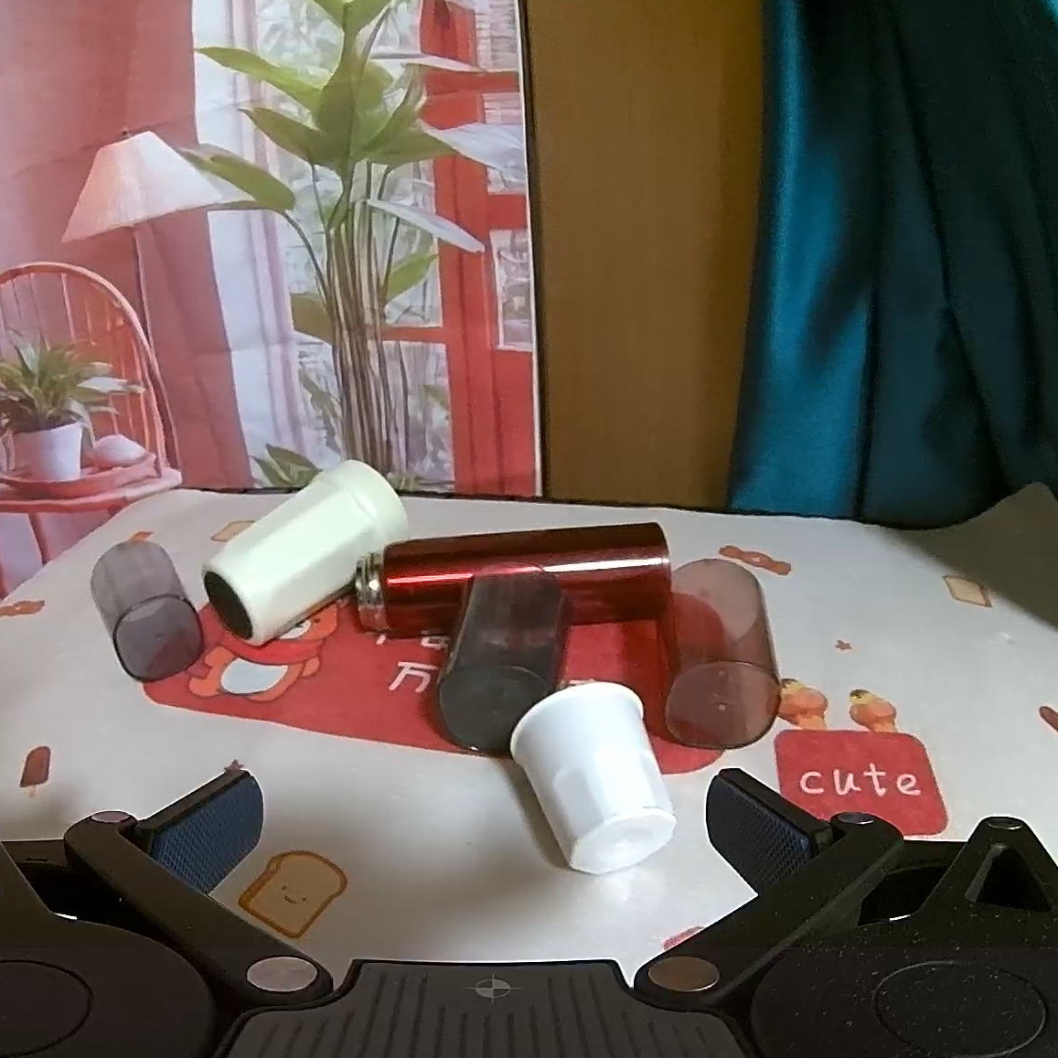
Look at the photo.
- Judging by the image, how wide do you think the small white cup at 600,789 is? [inches] Roughly is fine. Just the number.
= 2
- Find the depth of the blue curtain at 956,250. [inches] Roughly is fine. Just the number.
= 14
- At what distance from the camera does the small white cup at 600,789 appear? [inches] Roughly is fine. Just the number.
= 11
